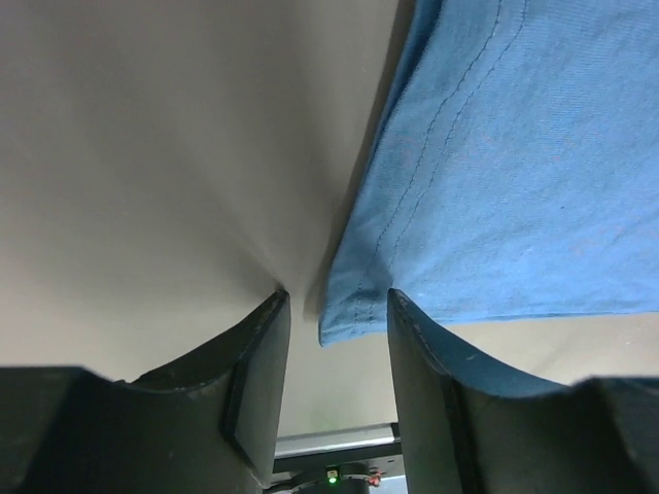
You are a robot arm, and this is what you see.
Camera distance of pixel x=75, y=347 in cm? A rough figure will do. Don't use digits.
fifteen centimetres
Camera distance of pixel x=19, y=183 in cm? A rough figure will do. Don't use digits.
nine centimetres
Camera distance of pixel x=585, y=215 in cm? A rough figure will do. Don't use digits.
thirteen centimetres
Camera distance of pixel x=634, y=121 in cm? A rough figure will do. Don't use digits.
eleven centimetres
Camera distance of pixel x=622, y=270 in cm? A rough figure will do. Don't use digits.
seventeen centimetres
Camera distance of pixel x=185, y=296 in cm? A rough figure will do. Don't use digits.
fourteen centimetres
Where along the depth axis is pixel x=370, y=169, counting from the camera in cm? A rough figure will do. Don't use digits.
eleven centimetres
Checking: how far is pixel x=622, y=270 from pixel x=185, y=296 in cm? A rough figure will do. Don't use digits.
seventeen centimetres
